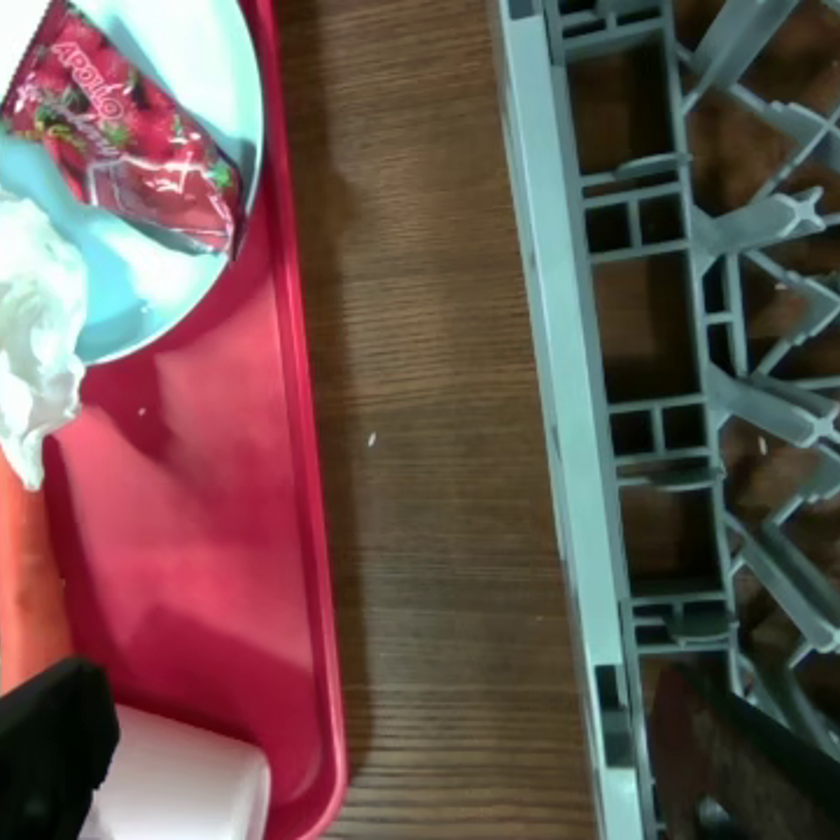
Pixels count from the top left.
<question>Sideways, where's the carrot @ 36,642 compared to the fingertips?
[A] 14.7 cm to the left
[B] 14.7 cm to the right</question>
<answer>A</answer>
<question>how far from the red tray @ 185,500 are the gripper tips right now
[A] 42.7 cm
[B] 24.6 cm
[C] 74.2 cm</question>
<answer>B</answer>
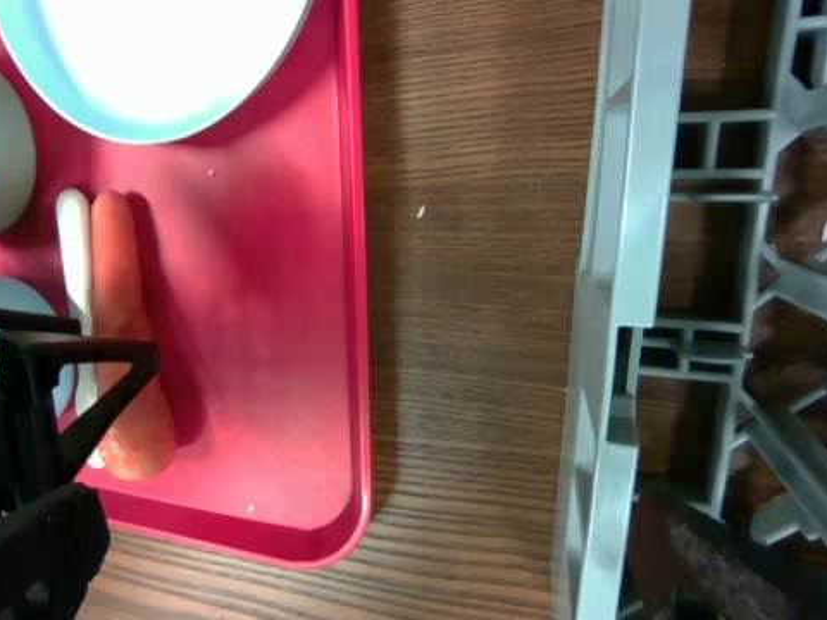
<question>Sideways, where's the red tray @ 247,192 compared to the fingertips?
[A] 5.6 cm to the right
[B] 5.6 cm to the left</question>
<answer>B</answer>
